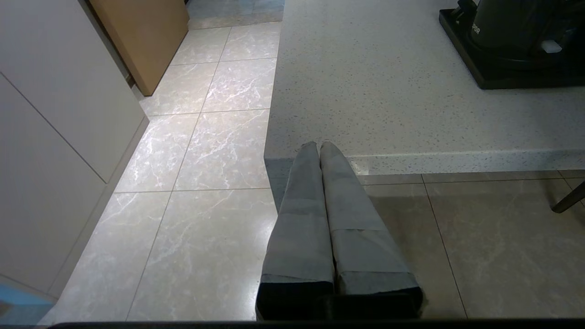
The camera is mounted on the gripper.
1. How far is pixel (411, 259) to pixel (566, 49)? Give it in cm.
91.2
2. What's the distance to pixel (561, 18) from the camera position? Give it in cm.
39.2
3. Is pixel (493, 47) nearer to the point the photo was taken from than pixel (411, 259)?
yes
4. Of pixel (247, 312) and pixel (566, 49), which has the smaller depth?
pixel (566, 49)
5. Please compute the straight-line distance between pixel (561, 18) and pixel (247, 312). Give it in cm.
112.2
